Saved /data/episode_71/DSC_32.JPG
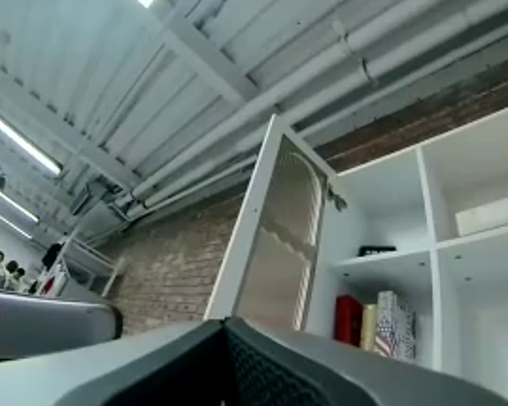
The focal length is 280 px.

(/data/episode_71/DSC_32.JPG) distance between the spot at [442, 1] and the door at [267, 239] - 1.13 m
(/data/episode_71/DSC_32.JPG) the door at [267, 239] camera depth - 0.62 m
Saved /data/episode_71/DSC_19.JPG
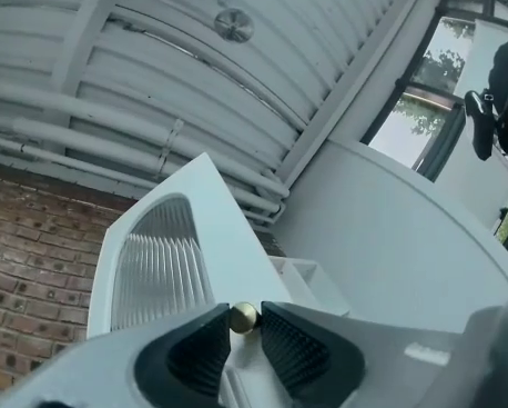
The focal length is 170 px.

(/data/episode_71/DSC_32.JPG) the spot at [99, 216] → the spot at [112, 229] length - 0.27 m
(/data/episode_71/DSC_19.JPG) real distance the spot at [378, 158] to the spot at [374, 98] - 0.78 m
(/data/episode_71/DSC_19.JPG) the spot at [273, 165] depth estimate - 1.67 m
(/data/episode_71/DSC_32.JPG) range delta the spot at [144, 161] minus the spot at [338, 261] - 2.06 m
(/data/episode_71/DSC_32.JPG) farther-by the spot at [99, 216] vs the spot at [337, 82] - 2.21 m
